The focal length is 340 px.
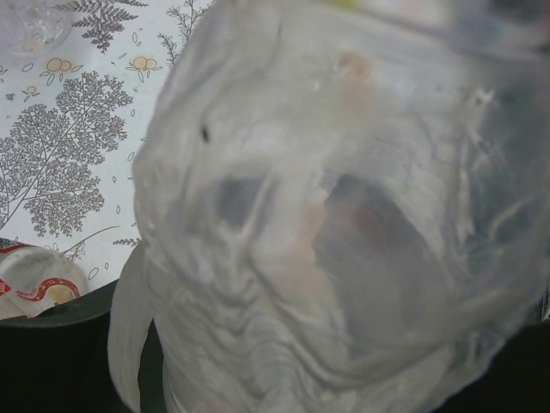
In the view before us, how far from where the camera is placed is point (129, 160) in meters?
0.23

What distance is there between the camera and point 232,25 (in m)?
0.25

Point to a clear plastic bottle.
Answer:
(345, 215)

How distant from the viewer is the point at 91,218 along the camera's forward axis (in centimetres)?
22.2

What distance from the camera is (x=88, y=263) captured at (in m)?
0.22

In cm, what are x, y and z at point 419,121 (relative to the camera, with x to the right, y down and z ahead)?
(10.7, -6.2, 23.7)

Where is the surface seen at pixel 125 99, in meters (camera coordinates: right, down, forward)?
(-0.103, -0.079, 0.242)

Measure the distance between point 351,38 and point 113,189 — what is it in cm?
20.5

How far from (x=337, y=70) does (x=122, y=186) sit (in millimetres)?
173

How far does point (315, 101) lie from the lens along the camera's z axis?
236 mm

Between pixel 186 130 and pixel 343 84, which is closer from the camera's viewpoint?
pixel 186 130

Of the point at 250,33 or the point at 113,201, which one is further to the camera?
the point at 250,33

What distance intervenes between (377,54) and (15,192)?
0.894ft

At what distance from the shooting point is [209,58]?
241 millimetres

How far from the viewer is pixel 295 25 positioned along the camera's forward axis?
9.91 inches

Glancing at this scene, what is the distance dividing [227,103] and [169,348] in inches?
6.80

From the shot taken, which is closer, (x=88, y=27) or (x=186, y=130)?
(x=186, y=130)

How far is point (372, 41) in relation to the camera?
0.25m
